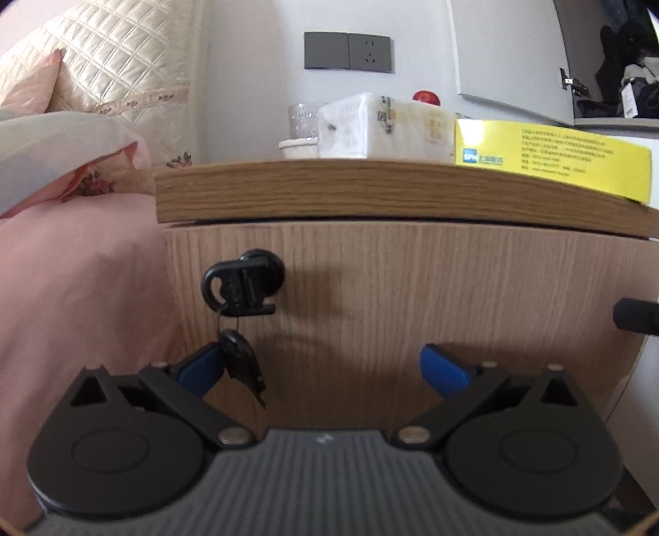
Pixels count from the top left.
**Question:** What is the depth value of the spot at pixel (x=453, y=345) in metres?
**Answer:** 0.144

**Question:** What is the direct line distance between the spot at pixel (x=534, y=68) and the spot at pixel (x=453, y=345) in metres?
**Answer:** 0.733

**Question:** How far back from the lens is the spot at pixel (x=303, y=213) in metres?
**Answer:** 0.131

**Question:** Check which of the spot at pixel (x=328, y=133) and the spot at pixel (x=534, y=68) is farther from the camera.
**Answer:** spot at pixel (x=534, y=68)

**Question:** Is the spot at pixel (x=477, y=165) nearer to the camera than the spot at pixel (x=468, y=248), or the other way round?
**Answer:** spot at pixel (x=468, y=248)

